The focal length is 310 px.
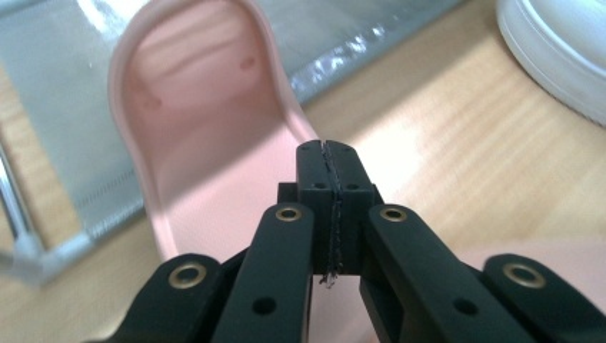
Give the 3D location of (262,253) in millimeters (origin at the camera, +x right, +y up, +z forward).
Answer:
(-8, -16, 61)

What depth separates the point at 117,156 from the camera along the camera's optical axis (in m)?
0.201

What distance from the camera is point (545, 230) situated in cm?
17.3

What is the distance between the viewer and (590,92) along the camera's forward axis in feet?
0.657

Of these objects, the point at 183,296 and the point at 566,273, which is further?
the point at 566,273

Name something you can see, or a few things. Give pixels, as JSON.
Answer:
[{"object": "pink slipper", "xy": [207, 107]}]

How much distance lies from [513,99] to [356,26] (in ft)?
0.434

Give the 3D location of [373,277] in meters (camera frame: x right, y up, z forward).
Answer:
(0.017, -0.026, 0.075)

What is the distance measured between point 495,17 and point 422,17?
64 millimetres

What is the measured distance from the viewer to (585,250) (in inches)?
6.56

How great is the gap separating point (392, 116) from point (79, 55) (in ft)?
0.826

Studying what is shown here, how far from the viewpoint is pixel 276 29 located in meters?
0.258

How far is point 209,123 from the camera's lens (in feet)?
0.640

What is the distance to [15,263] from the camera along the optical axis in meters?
0.159

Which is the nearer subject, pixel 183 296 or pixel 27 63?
pixel 183 296

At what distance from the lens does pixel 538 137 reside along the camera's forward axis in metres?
0.203

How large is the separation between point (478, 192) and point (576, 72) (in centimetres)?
10.9

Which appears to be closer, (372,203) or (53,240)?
(372,203)
